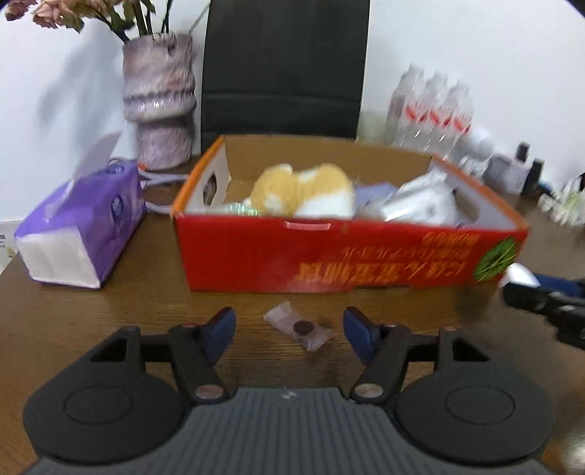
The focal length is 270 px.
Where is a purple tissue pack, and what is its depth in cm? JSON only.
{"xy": [74, 238], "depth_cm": 16.6}
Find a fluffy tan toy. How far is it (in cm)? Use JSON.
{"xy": [321, 192], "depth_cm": 23.6}
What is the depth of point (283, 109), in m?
0.40
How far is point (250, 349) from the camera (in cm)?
17.3
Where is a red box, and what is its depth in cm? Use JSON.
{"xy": [226, 253], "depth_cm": 18.6}
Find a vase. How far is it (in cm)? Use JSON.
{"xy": [159, 78], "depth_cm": 33.1}
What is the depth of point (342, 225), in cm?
17.7
